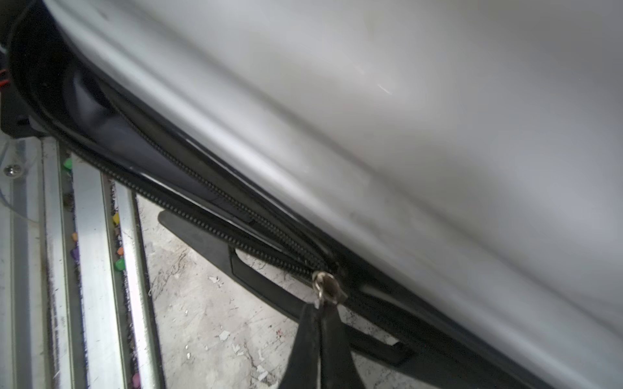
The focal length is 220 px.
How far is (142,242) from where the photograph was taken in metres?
0.197

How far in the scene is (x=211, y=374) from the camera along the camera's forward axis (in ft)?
0.568

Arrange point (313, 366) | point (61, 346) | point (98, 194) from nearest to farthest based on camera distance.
1. point (313, 366)
2. point (61, 346)
3. point (98, 194)

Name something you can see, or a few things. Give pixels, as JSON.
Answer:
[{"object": "black carry handle", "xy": [269, 286]}, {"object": "zippers", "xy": [204, 222]}]

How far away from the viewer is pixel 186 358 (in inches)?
6.85

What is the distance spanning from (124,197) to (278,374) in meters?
0.201

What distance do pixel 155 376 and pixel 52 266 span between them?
11.8 cm

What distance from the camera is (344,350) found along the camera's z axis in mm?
68

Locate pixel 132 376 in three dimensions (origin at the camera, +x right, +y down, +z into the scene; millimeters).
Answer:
(-135, 128, 164)

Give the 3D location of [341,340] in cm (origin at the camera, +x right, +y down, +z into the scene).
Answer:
(1.0, 4.5, 7.2)

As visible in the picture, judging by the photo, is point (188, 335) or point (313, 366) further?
point (188, 335)

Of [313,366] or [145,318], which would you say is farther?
[145,318]

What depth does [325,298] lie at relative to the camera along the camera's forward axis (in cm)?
9.1

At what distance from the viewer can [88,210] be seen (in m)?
0.193

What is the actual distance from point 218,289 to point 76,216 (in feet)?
0.451

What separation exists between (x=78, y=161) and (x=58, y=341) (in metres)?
0.140

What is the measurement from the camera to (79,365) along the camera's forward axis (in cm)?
16.0

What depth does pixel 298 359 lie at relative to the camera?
65mm
